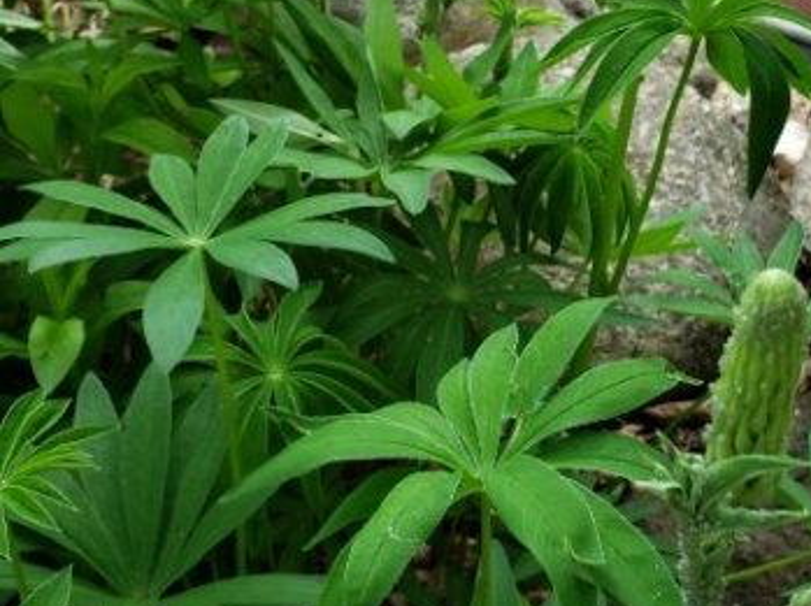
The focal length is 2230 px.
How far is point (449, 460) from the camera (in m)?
1.26
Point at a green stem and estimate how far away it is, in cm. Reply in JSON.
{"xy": [226, 405], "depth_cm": 136.2}
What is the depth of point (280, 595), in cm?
135.8
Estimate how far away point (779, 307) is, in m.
1.17
